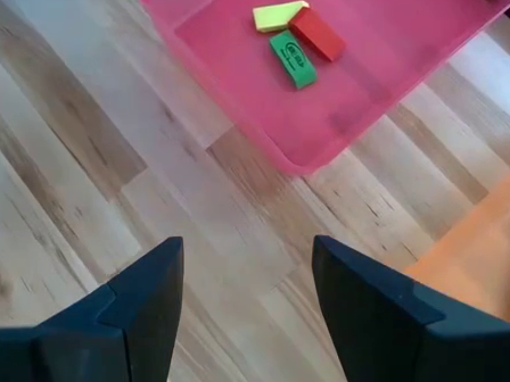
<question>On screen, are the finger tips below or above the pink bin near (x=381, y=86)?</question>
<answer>Below</answer>
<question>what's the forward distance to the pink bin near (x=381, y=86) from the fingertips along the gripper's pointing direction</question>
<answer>About 22.3 cm</answer>
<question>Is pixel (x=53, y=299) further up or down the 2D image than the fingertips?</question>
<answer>Down</answer>
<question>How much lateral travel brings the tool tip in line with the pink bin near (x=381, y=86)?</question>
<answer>12.7 cm right</answer>
